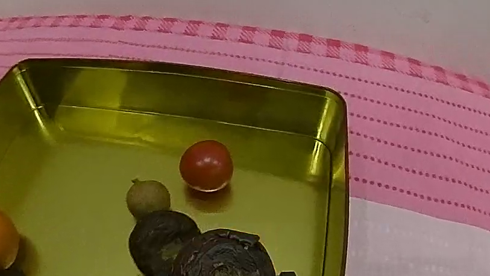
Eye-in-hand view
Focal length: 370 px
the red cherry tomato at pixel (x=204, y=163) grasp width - 3.1 cm
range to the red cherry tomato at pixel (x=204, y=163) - 21.1 cm
